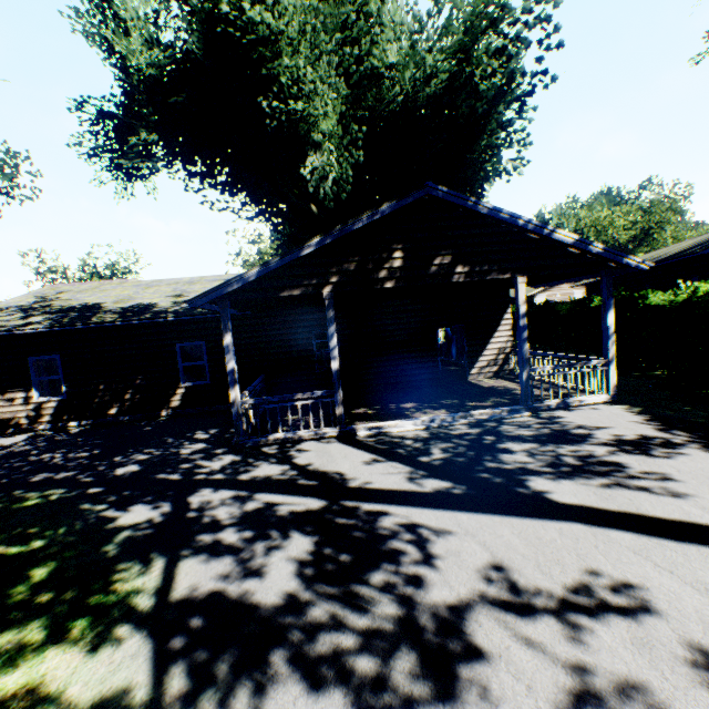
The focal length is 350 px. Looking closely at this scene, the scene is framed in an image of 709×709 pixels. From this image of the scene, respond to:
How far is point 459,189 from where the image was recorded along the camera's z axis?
842 inches

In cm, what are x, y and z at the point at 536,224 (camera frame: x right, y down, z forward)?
(437, -312, 849)

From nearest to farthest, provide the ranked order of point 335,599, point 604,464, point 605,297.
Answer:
point 335,599 → point 604,464 → point 605,297

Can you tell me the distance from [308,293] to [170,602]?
6.39 metres

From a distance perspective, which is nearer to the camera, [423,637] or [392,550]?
[423,637]

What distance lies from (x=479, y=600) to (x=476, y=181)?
2177cm

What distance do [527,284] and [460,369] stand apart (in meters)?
6.06

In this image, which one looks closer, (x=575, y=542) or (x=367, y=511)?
(x=575, y=542)

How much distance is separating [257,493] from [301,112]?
16.0 metres

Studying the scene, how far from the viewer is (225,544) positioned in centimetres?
477

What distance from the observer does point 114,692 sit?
9.39ft

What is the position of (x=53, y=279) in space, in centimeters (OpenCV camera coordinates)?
(-4510, -1121, 5316)

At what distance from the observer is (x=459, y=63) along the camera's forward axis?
14523 mm

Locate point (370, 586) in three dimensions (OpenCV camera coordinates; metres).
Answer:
(0.17, 2.46, 3.76)

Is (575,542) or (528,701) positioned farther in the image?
(575,542)

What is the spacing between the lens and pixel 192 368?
22812mm

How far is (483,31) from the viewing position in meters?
13.8

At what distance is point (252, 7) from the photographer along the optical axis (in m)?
15.8

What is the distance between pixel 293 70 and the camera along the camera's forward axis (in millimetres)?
14734

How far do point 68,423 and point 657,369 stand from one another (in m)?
22.0

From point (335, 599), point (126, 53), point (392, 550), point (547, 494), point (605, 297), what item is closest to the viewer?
point (335, 599)

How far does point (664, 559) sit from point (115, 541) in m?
6.86

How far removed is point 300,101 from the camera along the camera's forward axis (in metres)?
15.6
